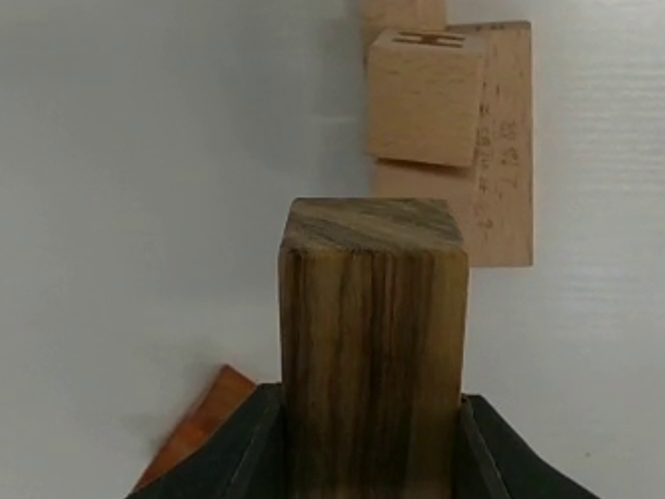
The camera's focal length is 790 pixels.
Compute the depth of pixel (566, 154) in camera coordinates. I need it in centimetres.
24.7 centimetres
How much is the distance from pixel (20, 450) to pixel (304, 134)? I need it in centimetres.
20.1 centimetres
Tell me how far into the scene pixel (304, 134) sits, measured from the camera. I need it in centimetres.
26.3 centimetres
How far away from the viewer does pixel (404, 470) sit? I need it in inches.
5.1 inches
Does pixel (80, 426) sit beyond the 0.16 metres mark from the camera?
Yes
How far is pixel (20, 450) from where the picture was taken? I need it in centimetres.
35.1 centimetres
